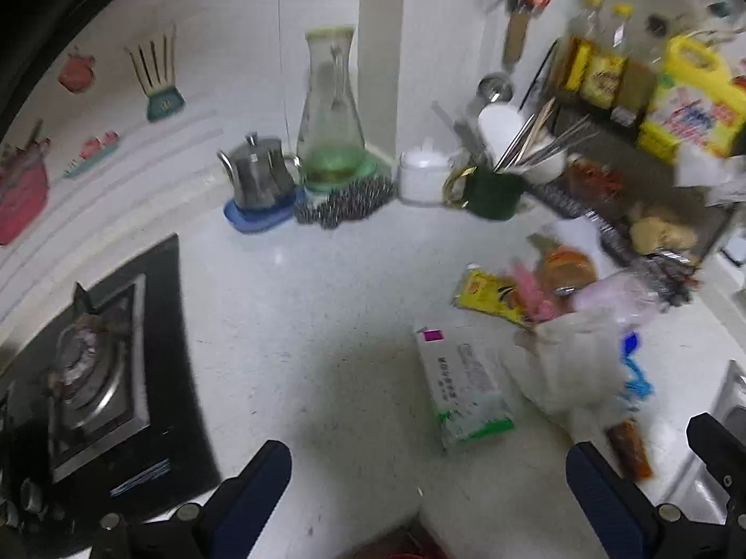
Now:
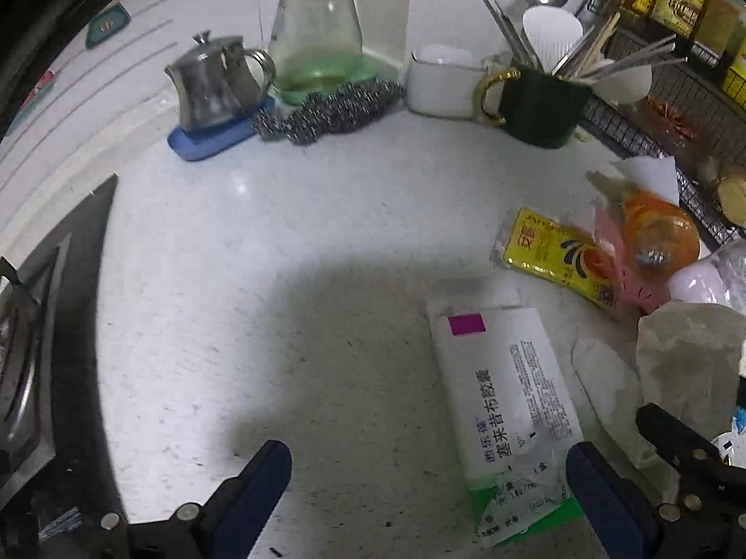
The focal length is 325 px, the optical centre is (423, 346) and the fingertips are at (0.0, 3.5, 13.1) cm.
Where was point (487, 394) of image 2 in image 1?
[444, 368]
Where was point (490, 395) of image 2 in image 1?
[445, 368]
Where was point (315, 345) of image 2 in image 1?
[343, 355]
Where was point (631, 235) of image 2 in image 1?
[547, 278]
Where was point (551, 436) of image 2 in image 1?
[480, 389]
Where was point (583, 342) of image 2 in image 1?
[507, 345]
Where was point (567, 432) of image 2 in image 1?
[490, 387]
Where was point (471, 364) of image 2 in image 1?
[436, 355]
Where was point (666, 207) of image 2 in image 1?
[570, 255]
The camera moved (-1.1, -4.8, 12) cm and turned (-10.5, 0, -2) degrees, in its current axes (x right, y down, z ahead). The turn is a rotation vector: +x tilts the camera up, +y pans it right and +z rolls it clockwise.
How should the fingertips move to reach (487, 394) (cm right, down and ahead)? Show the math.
In image 1: (444, 368)
Lens distortion: small
With the camera's turn undone = (444, 368) rotated by (10.5, 0, 2) degrees = (444, 309)
Parallax in y = 309 − 394 = -85 px
Pixels from centre = 309 − 346 = -37 px
Depth = (focal length × move down − pixels from centre × move ahead) / parallax = (325 × (-4.8) − (-37) × 12) / (-85) = (-1560 − (-444)) / (-85) = -1116 / (-85) = 13.1 cm
Right of the camera = (x − centre x) × depth / focal length = (487 − 423) × 13.1 / 325 = 2.6 cm
Down from the camera = (y − centre y) × depth / focal length = (394 − 346) × 13.1 / 325 = 1.9 cm
From the fingertips = (right, down, depth) − fingertips = (2.6, 1.9, 13.1) − (0.0, 3.5, 13.1) = (2.6, -1.6, 0.0) cm
If I closed now, would that point be between the fingertips? maybe
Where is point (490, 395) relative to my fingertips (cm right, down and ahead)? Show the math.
In image 1: (445, 368)
Lens distortion: small
With the camera's turn undone = (445, 368) rotated by (10.5, 0, 2) degrees = (445, 309)
Parallax in y = 309 − 395 = -86 px
Pixels from centre = 309 − 346 = -37 px
Depth = (focal length × move down − pixels from centre × move ahead) / parallax = (325 × (-4.8) − (-37) × 12) / (-86) = (-1560 − (-444)) / (-86) = -1116 / (-86) = 13.0 cm
Right of the camera = (x − centre x) × depth / focal length = (490 − 423) × 13.0 / 325 = 2.7 cm
Down from the camera = (y − centre y) × depth / focal length = (395 − 346) × 13.0 / 325 = 2.0 cm
From the fingertips = (right, down, depth) − fingertips = (2.7, 2.0, 13.0) − (0.0, 3.5, 13.1) = (2.7, -1.5, -0.1) cm
If I closed now, would that point be between the fingertips? maybe
